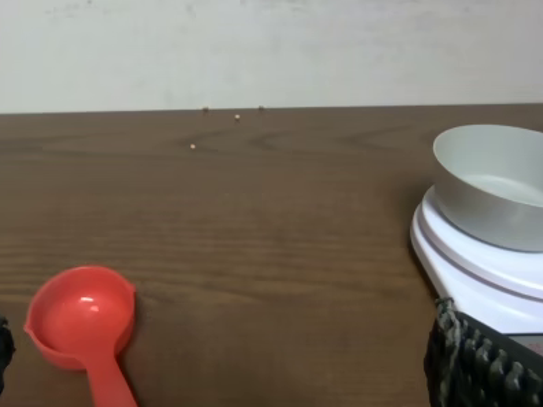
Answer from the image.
Is the red scoop located at (82, 307) less than 17 inches from the gripper's fingertips? Answer in JSON. -> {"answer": true}
How much farther forward along the approach axis is the bowl located at (527, 188) than the fingertips (inches)? Answer in JSON. -> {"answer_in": 9.7}
What side-to-side motion aligns the claw with the bowl located at (527, 188) (inches)? Answer in JSON. Use signs: + is right. -> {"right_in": 9.7}
